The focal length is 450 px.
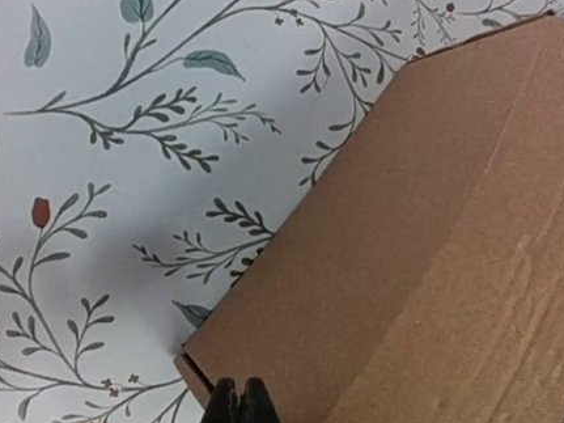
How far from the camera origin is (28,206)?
0.488ft

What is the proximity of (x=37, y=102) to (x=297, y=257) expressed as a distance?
0.115 meters

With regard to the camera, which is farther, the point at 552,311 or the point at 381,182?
the point at 381,182

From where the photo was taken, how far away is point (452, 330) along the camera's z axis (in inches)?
3.56

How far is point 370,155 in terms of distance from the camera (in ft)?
0.574

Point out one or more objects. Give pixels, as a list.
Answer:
- box (453,253)

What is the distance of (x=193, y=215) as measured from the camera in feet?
0.578

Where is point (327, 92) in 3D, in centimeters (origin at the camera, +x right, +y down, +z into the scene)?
(2.2, -5.4, 20.0)

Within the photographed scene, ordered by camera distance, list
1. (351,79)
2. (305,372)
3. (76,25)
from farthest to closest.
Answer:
1. (351,79)
2. (76,25)
3. (305,372)

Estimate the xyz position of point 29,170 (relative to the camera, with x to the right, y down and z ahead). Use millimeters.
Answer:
(-95, -14, 148)

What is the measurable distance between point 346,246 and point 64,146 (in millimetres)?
109

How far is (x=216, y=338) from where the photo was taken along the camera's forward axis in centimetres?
15.9

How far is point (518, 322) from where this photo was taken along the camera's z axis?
3.31 inches

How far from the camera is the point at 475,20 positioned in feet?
0.804

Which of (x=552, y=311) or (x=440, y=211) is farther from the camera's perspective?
(x=440, y=211)

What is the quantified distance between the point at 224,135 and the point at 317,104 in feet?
0.154

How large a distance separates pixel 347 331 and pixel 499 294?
0.130 ft

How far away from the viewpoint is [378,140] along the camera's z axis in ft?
0.584
